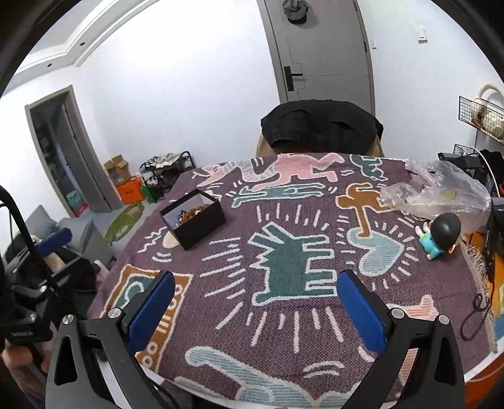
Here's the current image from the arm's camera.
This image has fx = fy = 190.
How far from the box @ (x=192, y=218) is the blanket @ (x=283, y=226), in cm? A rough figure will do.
18
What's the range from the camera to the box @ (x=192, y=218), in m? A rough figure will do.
0.37
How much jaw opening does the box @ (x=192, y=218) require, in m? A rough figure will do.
0.12
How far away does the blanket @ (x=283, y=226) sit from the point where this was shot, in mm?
388
